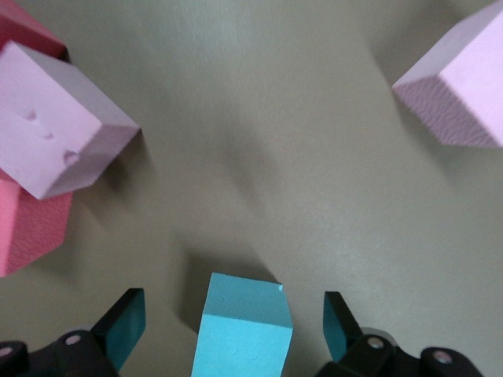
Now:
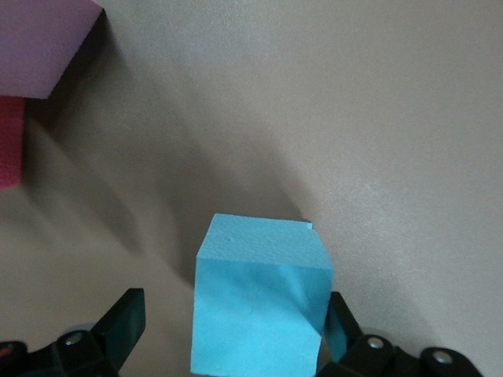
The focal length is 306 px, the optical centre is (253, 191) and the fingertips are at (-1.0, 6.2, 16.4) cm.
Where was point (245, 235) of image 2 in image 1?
[234, 295]
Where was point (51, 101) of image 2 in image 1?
[93, 188]
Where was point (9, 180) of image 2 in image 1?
[55, 240]
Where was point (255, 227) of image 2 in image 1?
[242, 287]
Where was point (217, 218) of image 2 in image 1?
[214, 278]
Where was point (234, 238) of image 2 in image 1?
[227, 298]
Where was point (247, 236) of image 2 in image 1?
[236, 296]
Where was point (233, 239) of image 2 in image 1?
[226, 299]
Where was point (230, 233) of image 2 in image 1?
[224, 293]
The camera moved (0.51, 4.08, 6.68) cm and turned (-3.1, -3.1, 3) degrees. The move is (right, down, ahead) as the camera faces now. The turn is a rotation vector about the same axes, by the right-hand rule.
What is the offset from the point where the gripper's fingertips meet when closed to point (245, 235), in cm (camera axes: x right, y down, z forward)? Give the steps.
Same point in image 1: (234, 295)
Lens distortion: small
Corrected for the turn = (234, 295) rotated by (3.1, 3.1, -3) degrees = (256, 277)
Disparity in y = 277 − 235 = 42 px
Pixels from centre = 277 − 191 = 86 px
Depth = (focal length × move down − pixels from centre × move ahead) / disparity = (306 × 4.08 − 86 × 6.68) / 42 = (1248.48 − 574.48) / 42 = 674 / 42 = 16.0 cm
Right of the camera = (x − centre x) × depth / focal length = (245 − 253) × 16.0 / 306 = -0.4 cm
Down from the camera = (y − centre y) × depth / focal length = (235 − 191) × 16.0 / 306 = 2.3 cm
Offset = (right, down, depth) − fingertips = (-0.4, 2.3, 16.0) − (-1.0, 6.2, 16.4) = (0.6, -3.9, -0.4) cm
Between the fingers? no
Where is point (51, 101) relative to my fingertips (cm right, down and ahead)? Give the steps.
Same point in image 1: (93, 188)
Lens distortion: small
Corrected for the turn = (93, 188) rotated by (3.1, 3.1, -3) degrees = (113, 179)
Disparity in y = 179 − 101 = 78 px
Pixels from centre = 179 − 191 = -12 px
Depth = (focal length × move down − pixels from centre × move ahead) / disparity = (306 × 4.08 − (-12) × 6.68) / 78 = (1248.48 − (-80.16)) / 78 = 1328.64 / 78 = 17.0 cm
Right of the camera ≈ -11.4 cm
Down from the camera ≈ -5.1 cm
Offset = (right, down, depth) − fingertips = (-11.4, -5.1, 17.0) − (-1.0, 6.2, 16.4) = (-10.4, -11.3, 0.6) cm
Between the fingers? no
